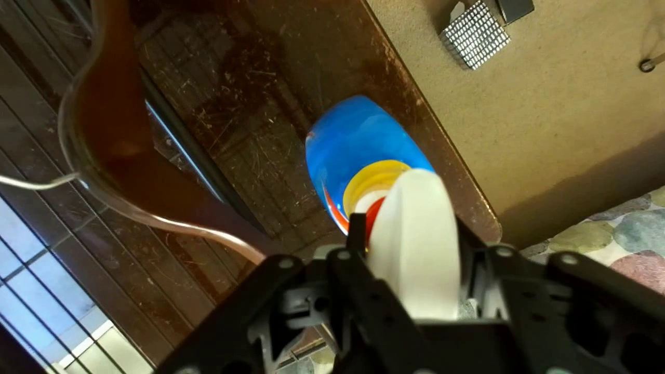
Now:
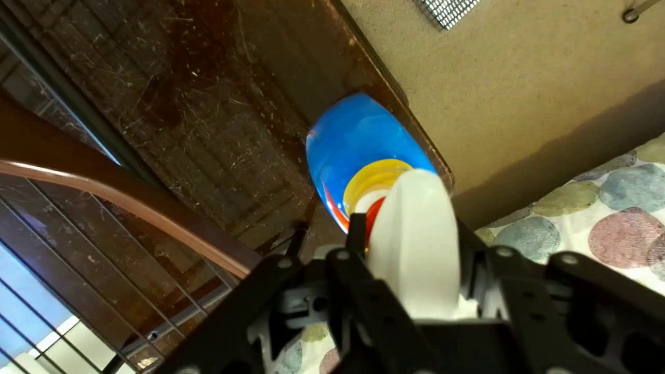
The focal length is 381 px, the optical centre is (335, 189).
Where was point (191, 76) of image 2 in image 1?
[267, 122]
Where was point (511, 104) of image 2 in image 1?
[529, 141]
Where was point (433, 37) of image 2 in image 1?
[457, 75]
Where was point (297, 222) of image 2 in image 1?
hidden
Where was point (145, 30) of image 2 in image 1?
[230, 80]
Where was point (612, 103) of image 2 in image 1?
[626, 146]
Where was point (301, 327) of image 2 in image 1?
on the gripper
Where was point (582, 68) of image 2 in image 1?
[598, 112]
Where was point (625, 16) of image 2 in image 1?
[642, 66]
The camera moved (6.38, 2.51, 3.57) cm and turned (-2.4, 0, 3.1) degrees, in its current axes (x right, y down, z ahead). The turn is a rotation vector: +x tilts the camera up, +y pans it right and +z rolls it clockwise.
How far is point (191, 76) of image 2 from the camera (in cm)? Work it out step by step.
In image 1: (267, 122)
Lens distortion: small
With the camera's turn undone = (267, 122) rotated by (2.4, 0, -3.1) degrees = (262, 109)
Shift in x = 262 - 191 = 71 px
Pixels from centre = 262 - 335 = -73 px
Depth = (focal length * move right - pixels from centre * move ahead) / shift = (381 * 6.38 - (-73) * 3.57) / 71 = (2430.78 - (-260.61)) / 71 = 2691.39 / 71 = 37.9 cm
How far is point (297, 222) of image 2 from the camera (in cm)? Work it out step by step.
In image 1: hidden, so can't triangulate
Estimated depth ≈ 42.2 cm
